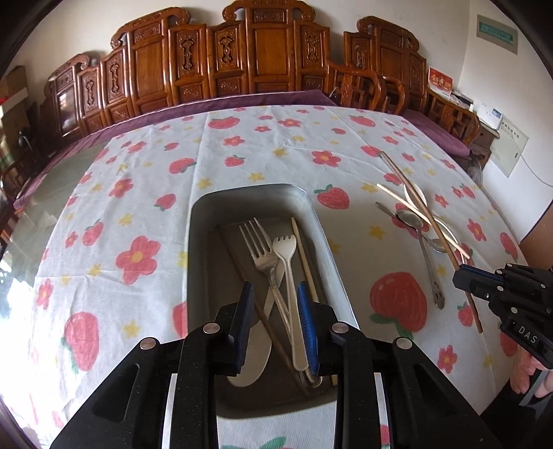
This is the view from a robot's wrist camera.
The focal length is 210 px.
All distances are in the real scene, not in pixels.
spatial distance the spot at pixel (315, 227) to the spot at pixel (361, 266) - 78 millimeters
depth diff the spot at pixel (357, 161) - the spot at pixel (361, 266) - 135 millimeters
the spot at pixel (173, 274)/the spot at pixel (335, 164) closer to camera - The spot at pixel (173, 274)
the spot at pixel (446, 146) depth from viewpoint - 744 millimeters
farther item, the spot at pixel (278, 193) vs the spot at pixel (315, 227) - The spot at pixel (278, 193)
